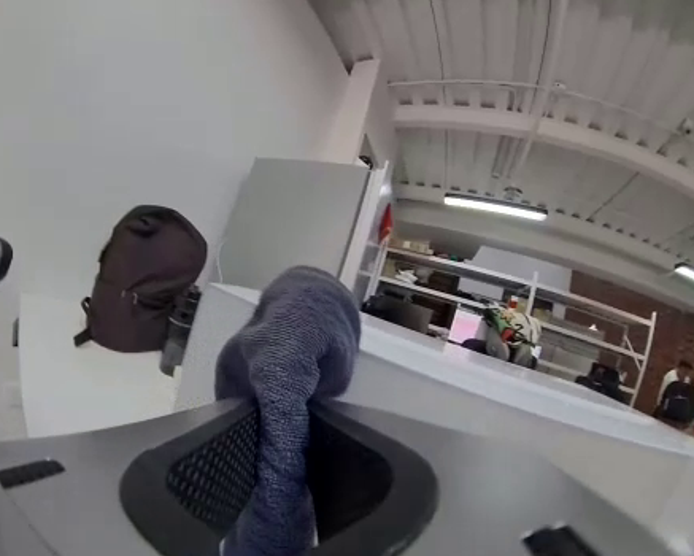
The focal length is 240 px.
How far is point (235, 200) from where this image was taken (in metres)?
0.941

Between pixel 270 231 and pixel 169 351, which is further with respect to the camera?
pixel 270 231

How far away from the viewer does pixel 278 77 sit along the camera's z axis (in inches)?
37.85

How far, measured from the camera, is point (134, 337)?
1.307 ft

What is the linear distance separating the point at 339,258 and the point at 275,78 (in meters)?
0.996

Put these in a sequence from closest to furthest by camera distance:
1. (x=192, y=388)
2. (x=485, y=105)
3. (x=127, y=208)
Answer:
1. (x=192, y=388)
2. (x=127, y=208)
3. (x=485, y=105)

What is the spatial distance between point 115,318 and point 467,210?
4041mm

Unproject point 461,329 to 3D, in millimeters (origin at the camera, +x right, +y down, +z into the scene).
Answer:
(1273, 561, 2619)

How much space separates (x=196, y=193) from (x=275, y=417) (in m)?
0.930

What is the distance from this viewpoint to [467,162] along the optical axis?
265.1 centimetres

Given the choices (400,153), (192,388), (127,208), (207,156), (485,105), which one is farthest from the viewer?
(400,153)

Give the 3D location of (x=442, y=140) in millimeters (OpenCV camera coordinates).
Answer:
(1089, -1452, 2397)

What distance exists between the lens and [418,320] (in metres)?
2.905

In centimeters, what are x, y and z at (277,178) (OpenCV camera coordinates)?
(-25.8, -38.8, 85.3)

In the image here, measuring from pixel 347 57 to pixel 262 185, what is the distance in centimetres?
164.1

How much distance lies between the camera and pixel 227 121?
78.5 centimetres

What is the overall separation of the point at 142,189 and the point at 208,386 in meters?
0.773

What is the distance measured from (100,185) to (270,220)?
587 millimetres

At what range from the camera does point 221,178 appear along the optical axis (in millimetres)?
840

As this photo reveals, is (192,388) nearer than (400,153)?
Yes

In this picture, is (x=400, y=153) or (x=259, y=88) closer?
(x=259, y=88)

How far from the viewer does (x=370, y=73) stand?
4.995ft

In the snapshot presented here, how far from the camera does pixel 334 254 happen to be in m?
0.785
